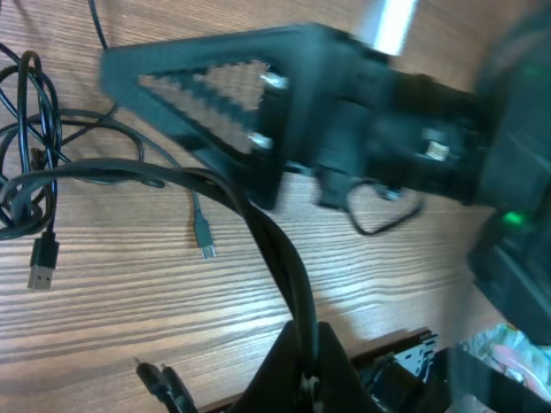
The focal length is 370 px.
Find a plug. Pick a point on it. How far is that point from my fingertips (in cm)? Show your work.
Where the fingertips would meet: pixel (308, 339), depth ≈ 9.5 cm
Plug: pixel (44, 256), depth ≈ 27.2 cm
Ahead = object depth − fingertip depth = 27.2 − 9.5 = 17.7 cm
Right of the fingertips ≈ -19.7 cm
Down from the fingertips ≈ 0.2 cm
Total distance = √(ahead² + right² + down²) = √(17.7² + (-19.7)² + 0.2²) = 26.5 cm
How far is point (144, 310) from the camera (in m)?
0.35
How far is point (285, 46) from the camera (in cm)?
12.4
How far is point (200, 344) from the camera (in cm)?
39.9
